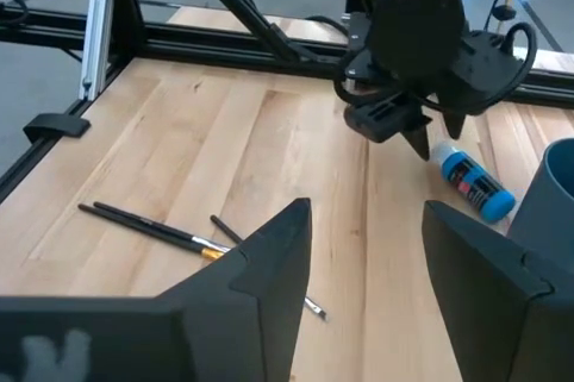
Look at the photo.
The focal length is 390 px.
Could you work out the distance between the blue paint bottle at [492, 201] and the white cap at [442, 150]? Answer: 9.5 cm
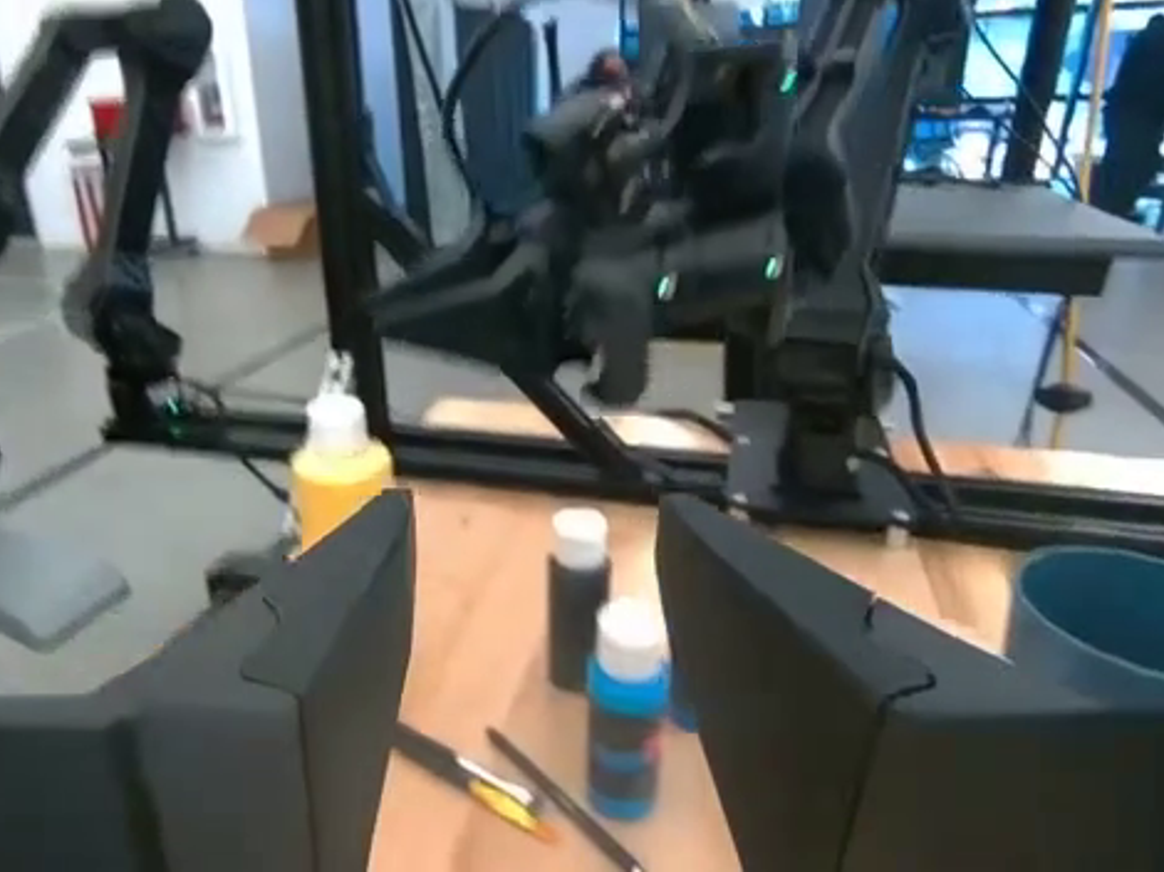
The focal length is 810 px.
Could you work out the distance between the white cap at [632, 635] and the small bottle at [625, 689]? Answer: 2.4 cm
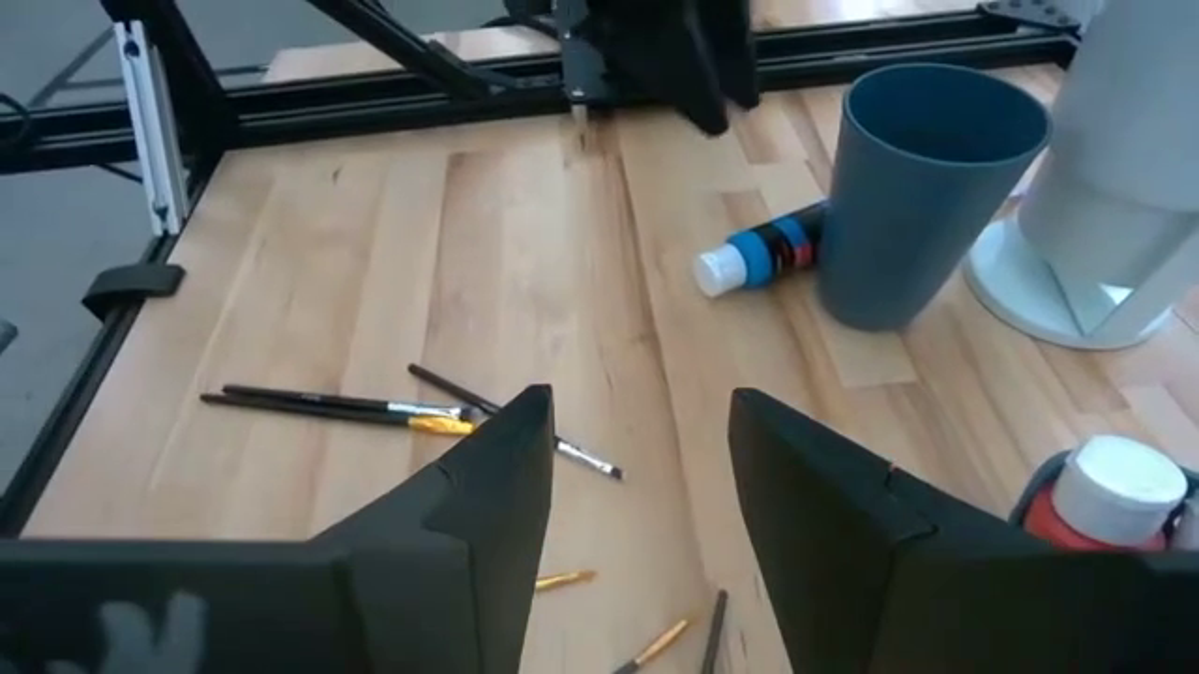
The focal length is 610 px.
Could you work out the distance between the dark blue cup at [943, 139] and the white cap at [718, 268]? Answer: 12.9 cm
